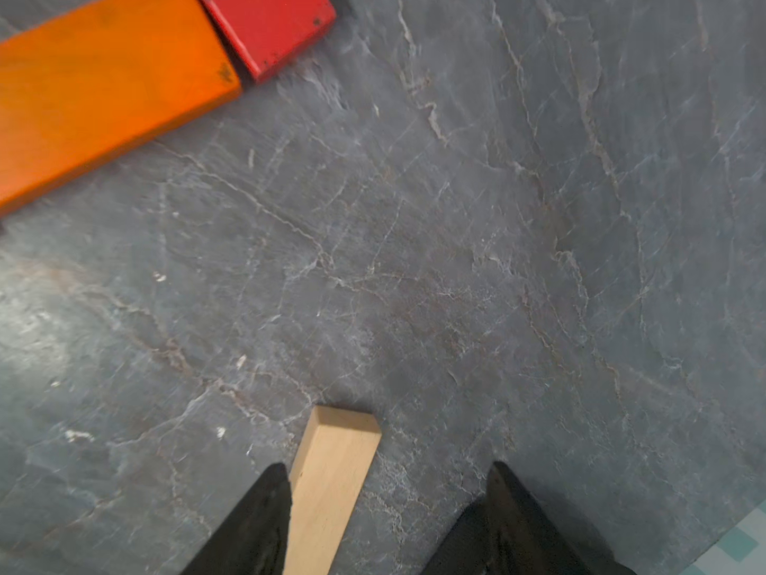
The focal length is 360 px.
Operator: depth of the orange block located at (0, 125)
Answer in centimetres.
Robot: 9.2cm
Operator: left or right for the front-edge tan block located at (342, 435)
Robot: left
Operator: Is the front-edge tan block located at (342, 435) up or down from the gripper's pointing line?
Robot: down
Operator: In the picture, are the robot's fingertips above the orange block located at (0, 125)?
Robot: no
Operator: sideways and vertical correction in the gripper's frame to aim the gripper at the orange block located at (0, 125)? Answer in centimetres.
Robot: left by 10.2cm / up by 8.2cm
